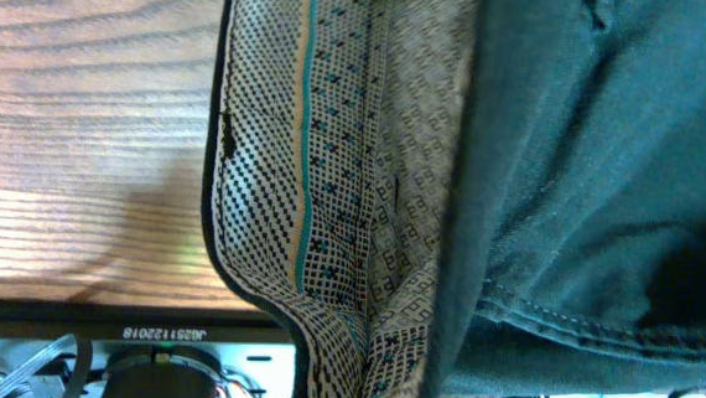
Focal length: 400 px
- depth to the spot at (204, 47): 165mm
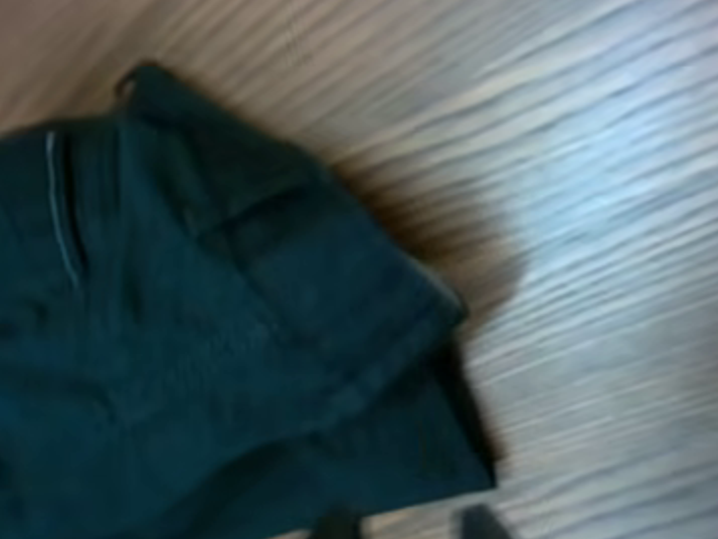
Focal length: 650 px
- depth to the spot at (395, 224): 283mm
